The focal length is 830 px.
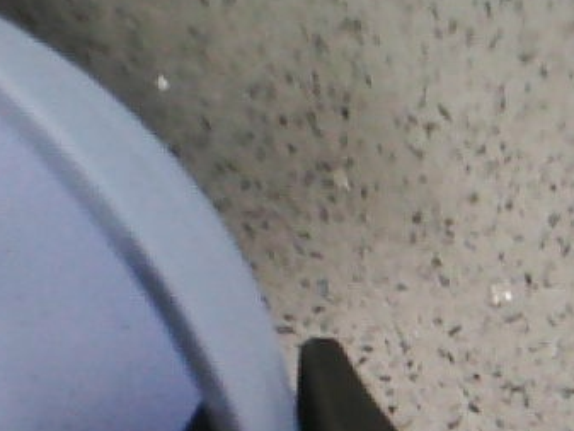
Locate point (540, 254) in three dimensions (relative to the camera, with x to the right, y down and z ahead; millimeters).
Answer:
(52, 8, 173)

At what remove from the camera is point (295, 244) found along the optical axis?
17.8cm

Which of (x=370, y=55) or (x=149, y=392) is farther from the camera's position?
(x=370, y=55)

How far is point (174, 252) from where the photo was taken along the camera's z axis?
0.097 meters

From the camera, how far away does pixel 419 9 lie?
17.1 cm

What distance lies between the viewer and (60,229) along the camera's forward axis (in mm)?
145

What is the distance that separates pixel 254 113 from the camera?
17.6 cm

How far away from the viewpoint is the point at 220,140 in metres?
0.177

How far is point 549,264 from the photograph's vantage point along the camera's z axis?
17.3 centimetres

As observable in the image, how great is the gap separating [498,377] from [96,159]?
0.112 metres

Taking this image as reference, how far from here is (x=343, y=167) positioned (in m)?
0.175

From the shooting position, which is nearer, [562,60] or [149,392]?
[149,392]

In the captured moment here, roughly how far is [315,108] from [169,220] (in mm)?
78

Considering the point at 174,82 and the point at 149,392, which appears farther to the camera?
the point at 174,82

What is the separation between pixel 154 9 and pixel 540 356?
109 millimetres

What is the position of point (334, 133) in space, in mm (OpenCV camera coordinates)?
(10, -17, 175)

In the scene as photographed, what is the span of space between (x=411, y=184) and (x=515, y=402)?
0.165ft

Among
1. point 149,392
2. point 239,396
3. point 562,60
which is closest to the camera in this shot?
point 239,396

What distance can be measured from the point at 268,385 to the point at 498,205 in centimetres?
9.2

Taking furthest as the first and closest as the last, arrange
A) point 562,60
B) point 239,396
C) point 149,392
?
point 562,60 > point 149,392 > point 239,396

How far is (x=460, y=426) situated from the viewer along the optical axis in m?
0.177

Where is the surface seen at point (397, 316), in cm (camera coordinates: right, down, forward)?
(2.3, 2.1, 17.7)
